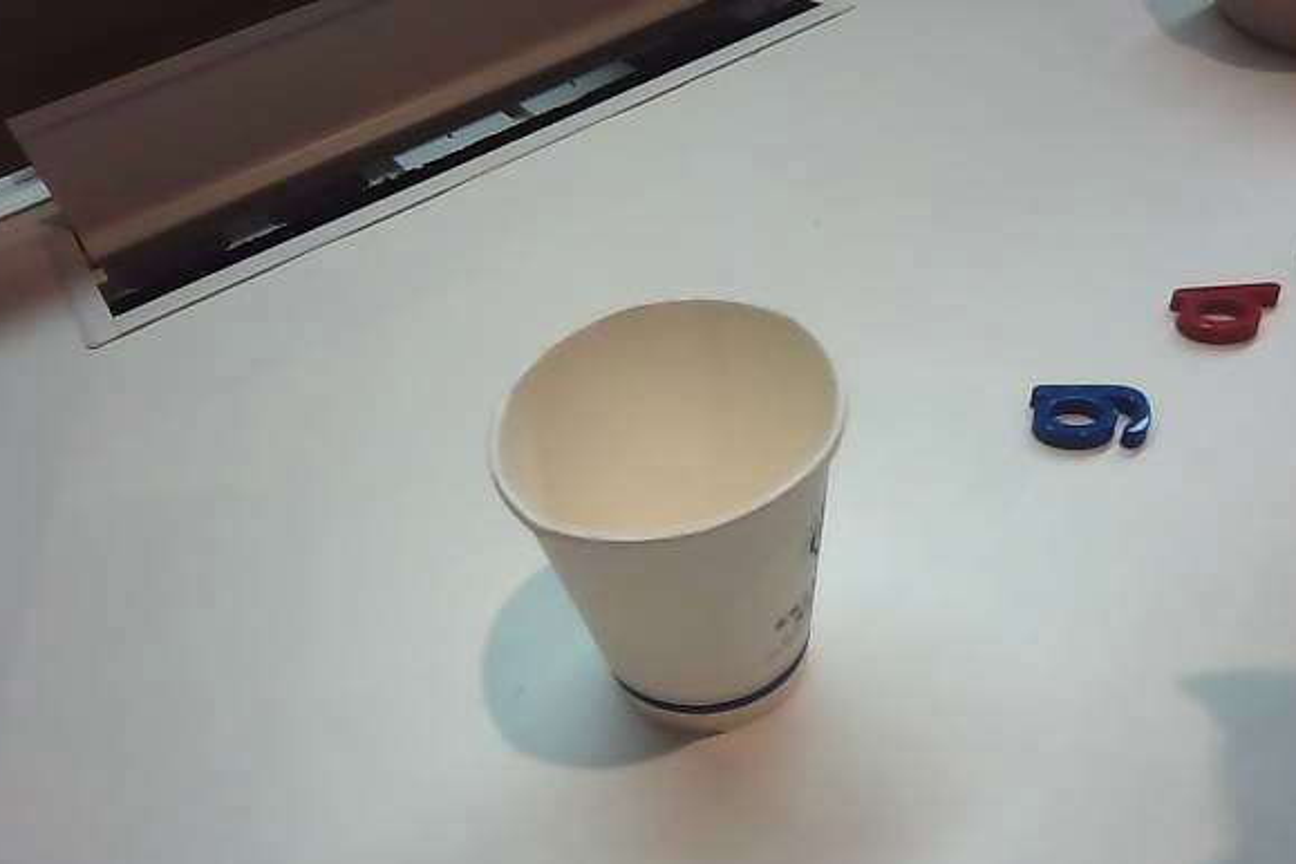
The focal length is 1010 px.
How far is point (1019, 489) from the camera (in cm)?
28.9
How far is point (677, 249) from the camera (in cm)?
39.6
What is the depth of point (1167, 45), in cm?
44.3
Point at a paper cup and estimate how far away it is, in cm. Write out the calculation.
Position in the image: (661, 448)
Edge pixels: (598, 321), (805, 651)
Span in pixels = sqrt((805 - 598)^2 + (651 - 321)^2) = 390 px
Real span ≈ 9.1 cm
Depth = focal length * real span / span in pixels = 1010 * 9.1 / 390 = 23.6 cm
